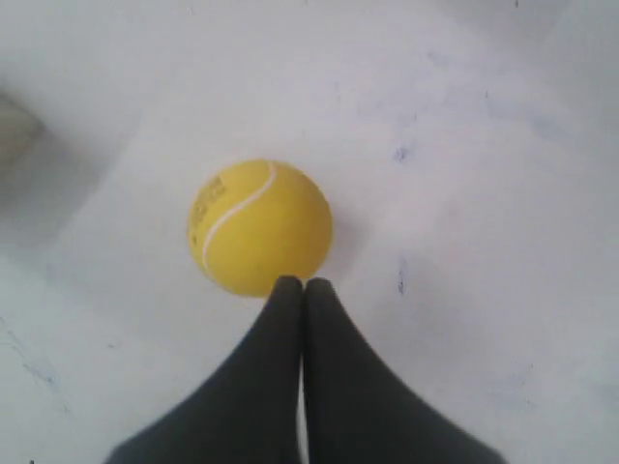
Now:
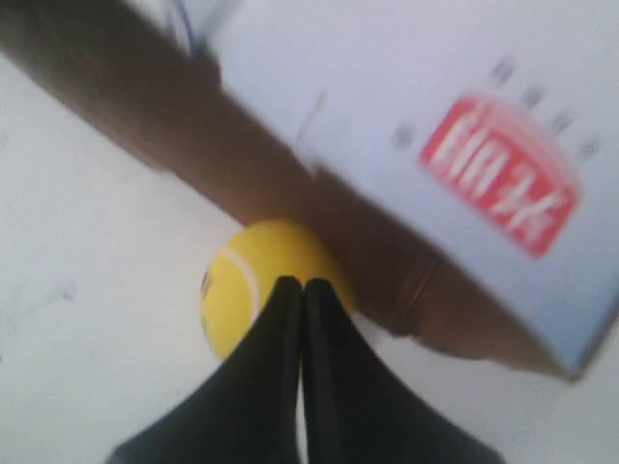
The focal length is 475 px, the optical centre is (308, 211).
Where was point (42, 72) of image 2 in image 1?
out of view
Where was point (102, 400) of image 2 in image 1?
[113, 14]
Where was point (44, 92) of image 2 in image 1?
out of view
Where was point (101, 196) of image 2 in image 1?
out of view
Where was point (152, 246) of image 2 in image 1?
out of view
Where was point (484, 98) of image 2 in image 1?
out of view
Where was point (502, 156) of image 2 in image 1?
out of view
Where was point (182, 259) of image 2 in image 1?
out of view
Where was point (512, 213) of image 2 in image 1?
out of view
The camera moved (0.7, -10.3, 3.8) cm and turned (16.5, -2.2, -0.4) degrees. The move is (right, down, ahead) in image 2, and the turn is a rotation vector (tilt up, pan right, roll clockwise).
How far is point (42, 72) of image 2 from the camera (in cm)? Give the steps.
Match in image 1: out of view, so can't triangulate
Depth by eye: about 22.0 cm
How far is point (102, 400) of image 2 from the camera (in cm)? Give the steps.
Match in image 1: (113, 14)
Lens distortion: small
Corrected for the turn = (113, 14) rotated by (-16.5, 2.2, 0.4) degrees = (148, 161)
Parallax in y = 161 - 400 = -239 px
Pixels from centre = 161 - 211 = -50 px
Depth = (focal length * move down - pixels from centre * move ahead) / parallax = (475 * (-10.3) - (-50) * 3.8) / (-239) = (-4892.5 - (-190)) / (-239) = -4702.5 / (-239) = 19.7 cm
